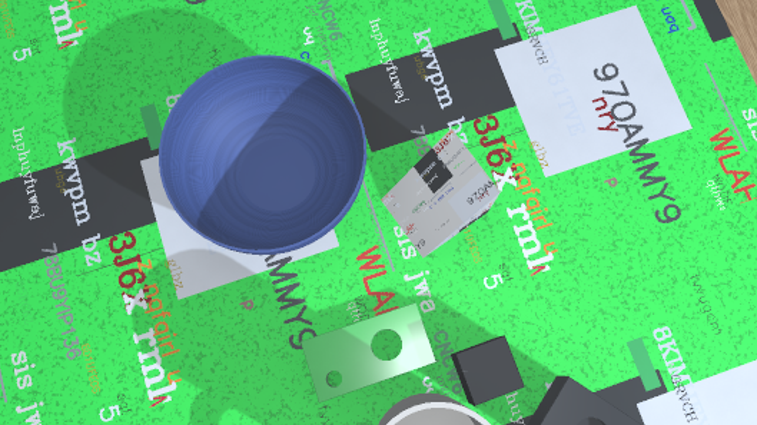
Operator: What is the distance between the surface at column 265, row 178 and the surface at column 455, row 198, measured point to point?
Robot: 14.4 centimeters
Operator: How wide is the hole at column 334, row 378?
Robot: 1.1 centimeters
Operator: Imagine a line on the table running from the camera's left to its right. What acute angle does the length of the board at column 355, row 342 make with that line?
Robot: 18°
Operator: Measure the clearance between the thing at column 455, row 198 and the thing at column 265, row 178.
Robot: 3.0 centimeters
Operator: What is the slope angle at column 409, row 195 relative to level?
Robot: 44°
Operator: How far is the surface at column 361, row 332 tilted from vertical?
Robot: 90°
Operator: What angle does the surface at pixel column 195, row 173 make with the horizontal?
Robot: 48°
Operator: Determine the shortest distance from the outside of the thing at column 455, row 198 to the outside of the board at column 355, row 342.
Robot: 3.4 centimeters
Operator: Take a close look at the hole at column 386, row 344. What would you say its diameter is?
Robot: 2.2 centimeters
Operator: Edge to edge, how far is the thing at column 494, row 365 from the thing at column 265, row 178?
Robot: 11.5 centimeters
